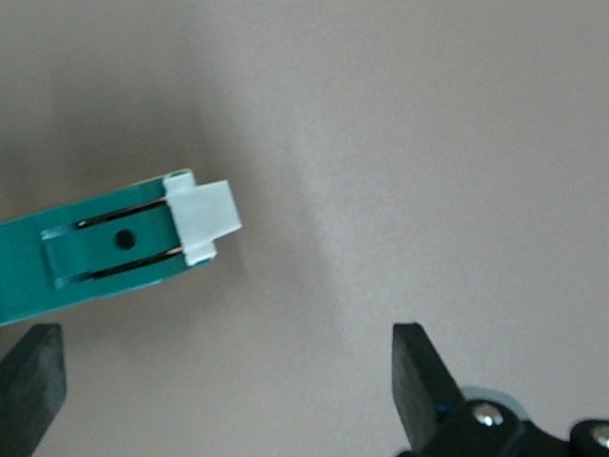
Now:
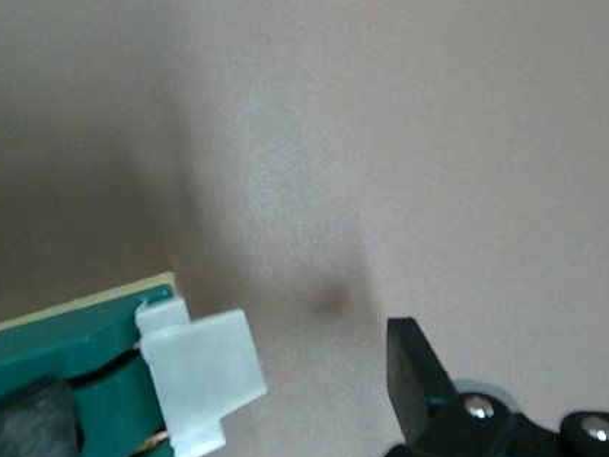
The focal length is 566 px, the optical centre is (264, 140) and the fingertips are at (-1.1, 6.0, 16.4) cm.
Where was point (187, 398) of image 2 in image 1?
[193, 227]
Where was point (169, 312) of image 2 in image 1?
[183, 179]
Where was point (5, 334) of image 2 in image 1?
[91, 200]
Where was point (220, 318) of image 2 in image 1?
[214, 184]
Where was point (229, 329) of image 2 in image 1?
[219, 190]
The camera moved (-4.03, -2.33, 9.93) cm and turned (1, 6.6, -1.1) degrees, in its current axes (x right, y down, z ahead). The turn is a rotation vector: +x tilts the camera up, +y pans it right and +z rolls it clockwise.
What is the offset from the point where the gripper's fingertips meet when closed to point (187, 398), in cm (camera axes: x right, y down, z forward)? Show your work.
Match in image 1: (193, 227)
Lens distortion: small
With the camera's turn undone = (193, 227) rotated by (-1, -6.6, 1.1) degrees = (123, 237)
Parallax in y = 237 - 398 = -161 px
Pixels from centre = 237 - 140 = 97 px
Depth = (focal length × move down - pixels from centre × move ahead) / parallax = (566 × (-2.33) - 97 × 9.93) / (-161) = (-1318.78 - 963.21) / (-161) = -2281.99 / (-161) = 14.2 cm
Right of the camera = (x - centre x) × depth / focal length = (187 - 264) × 14.2 / 566 = -1.9 cm
Down from the camera = (y - centre y) × depth / focal length = (398 - 140) × 14.2 / 566 = 6.5 cm
From the fingertips = (right, down, depth) - fingertips = (-1.9, 6.5, 14.2) - (-1.1, 6.0, 16.4) = (-0.8, 0.5, -2.2) cm
Between the fingers? yes
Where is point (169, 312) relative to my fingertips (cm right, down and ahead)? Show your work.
Match in image 1: (183, 179)
Lens distortion: small
With the camera's turn undone = (183, 179) rotated by (-1, -6.6, 1.1) degrees = (114, 188)
Parallax in y = 188 - 312 = -124 px
Pixels from centre = 188 - 140 = 48 px
Depth = (focal length × move down - pixels from centre × move ahead) / parallax = (566 × (-2.33) - 48 × 9.93) / (-124) = (-1318.78 - 476.64) / (-124) = -1795.42 / (-124) = 14.5 cm
Right of the camera = (x - centre x) × depth / focal length = (169 - 264) × 14.5 / 566 = -2.4 cm
Down from the camera = (y - centre y) × depth / focal length = (312 - 140) × 14.5 / 566 = 4.4 cm
From the fingertips = (right, down, depth) - fingertips = (-2.4, 4.4, 14.5) - (-1.1, 6.0, 16.4) = (-1.3, -1.6, -1.9) cm
Between the fingers? maybe
